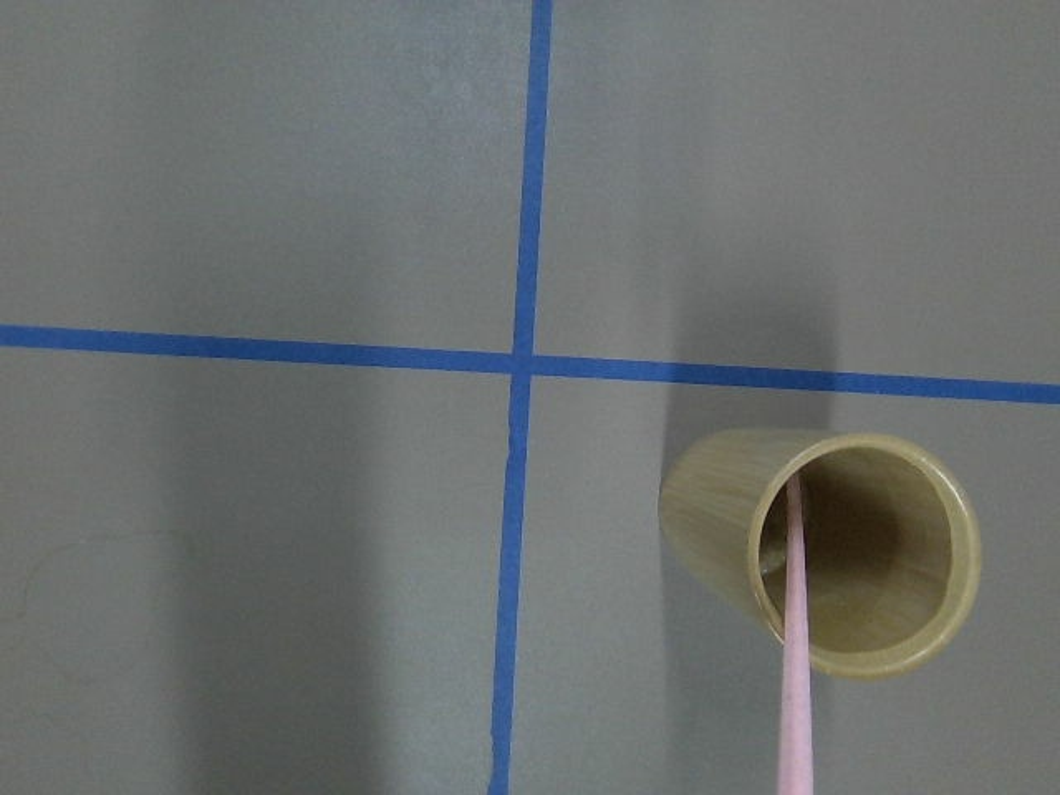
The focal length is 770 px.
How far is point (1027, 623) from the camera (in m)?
0.395
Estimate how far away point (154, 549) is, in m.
0.365
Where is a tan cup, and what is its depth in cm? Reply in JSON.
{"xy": [891, 530], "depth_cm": 30.2}
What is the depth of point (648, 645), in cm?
38.1
